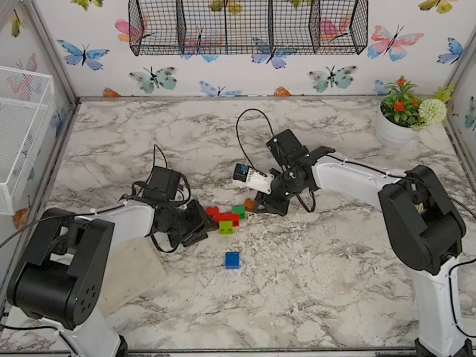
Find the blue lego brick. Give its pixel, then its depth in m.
(233, 259), 0.890 m
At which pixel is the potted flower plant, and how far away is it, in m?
(401, 116), 1.007 m
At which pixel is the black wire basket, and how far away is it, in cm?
(197, 10), 99.2 cm
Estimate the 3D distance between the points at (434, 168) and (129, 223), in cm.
83.4
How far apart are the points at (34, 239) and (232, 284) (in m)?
0.494
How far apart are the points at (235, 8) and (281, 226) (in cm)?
55.7
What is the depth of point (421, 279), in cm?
58.2
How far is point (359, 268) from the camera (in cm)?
89.6
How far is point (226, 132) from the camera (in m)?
1.158
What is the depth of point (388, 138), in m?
1.075
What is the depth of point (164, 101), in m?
1.235
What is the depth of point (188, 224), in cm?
84.2
